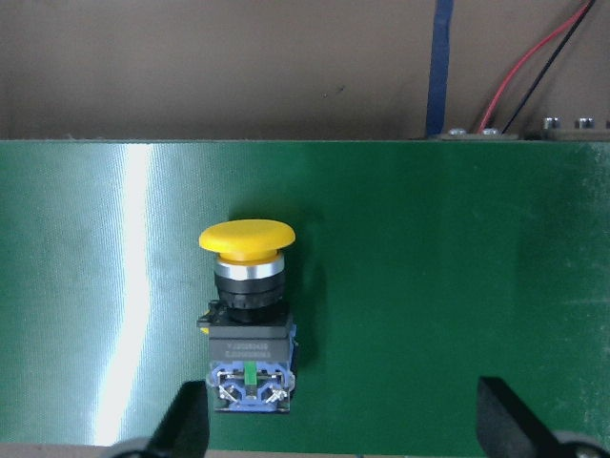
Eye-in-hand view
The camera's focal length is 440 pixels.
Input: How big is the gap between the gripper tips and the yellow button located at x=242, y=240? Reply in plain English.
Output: It's 65 mm.
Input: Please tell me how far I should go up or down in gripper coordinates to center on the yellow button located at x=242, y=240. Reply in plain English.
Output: You'd move 52 mm up.
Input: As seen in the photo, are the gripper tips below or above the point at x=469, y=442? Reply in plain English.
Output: In the photo, the gripper tips are above the point at x=469, y=442.
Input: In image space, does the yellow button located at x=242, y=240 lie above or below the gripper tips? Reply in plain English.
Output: In the image, the yellow button located at x=242, y=240 is above the gripper tips.
